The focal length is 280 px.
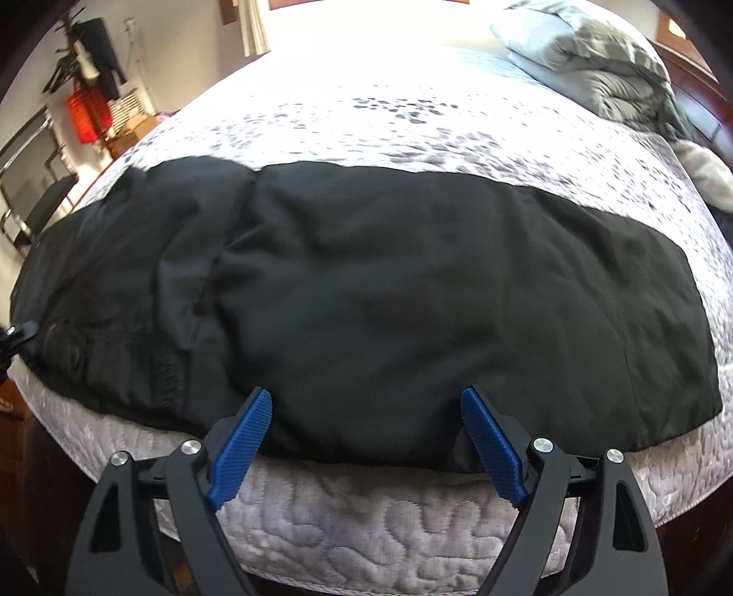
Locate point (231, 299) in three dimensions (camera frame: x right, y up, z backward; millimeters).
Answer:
(-77, 7, -146)

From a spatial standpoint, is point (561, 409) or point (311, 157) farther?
point (311, 157)

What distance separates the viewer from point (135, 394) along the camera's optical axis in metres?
0.118

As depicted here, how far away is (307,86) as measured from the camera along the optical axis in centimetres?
48.7

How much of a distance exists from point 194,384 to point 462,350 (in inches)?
5.45

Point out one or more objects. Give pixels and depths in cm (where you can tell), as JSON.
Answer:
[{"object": "black pants", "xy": [366, 293], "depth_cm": 14.4}, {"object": "grey comforter", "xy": [591, 59]}, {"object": "bed", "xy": [389, 527], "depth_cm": 11.4}]

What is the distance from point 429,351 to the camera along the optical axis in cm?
13.0

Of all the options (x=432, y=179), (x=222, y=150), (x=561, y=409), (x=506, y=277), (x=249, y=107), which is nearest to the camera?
(x=561, y=409)

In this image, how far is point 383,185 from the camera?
182 mm

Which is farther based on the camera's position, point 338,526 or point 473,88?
point 473,88

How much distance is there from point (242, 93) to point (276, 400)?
791 millimetres

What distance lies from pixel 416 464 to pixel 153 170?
1.082 ft

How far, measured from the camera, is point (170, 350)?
13.1 cm

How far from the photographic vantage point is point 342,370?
0.127 meters

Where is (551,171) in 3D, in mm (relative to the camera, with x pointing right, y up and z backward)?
(224, 169, -253)

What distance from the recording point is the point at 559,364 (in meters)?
0.123

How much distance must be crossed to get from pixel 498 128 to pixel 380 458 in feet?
1.446

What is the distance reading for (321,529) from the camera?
4.47 inches
